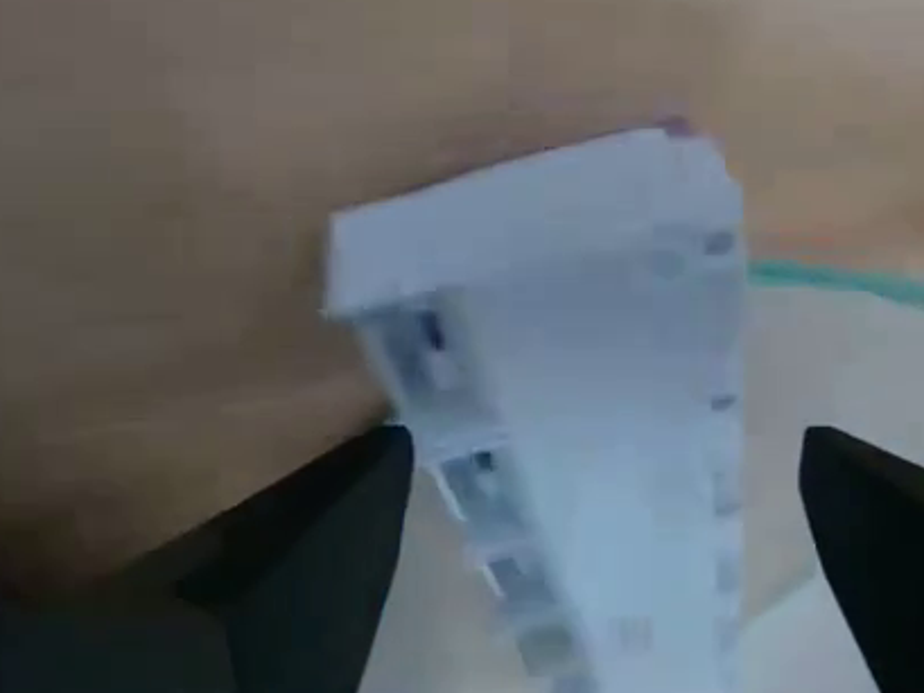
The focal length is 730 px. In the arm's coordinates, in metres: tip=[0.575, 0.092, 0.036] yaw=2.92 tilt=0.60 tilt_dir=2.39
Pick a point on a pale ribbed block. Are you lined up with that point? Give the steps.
Pale ribbed block: pixel (568, 360)
Going straight down, the gripper lands at: (493, 333)
Offset right in the picture ≈ -0.001 m
Offset up in the picture ≈ 0.013 m, after correcting for the viewing angle (in raw pixels, the point is below the landing spot)
Picture right, in the arm's axes = (cos(yaw), sin(yaw)) = (cos(2.92), sin(2.92)) = (-0.976, 0.220)
Picture up, in the arm's axes = (-sin(yaw), cos(yaw)) = (-0.220, -0.976)
Move = offset right × picture right + offset up × picture up = -0.001 × (-0.976, 0.220) + 0.013 × (-0.220, -0.976) = (-0.002, -0.013) m
Target = tip + move = (0.575, 0.092) + (-0.002, -0.013) = (0.573, 0.079) m
Distance to move = √((-0.002)² + (-0.013)²) = 0.013 m
Lined up (within 0.02 m)? 0.013 < 0.02, so yes
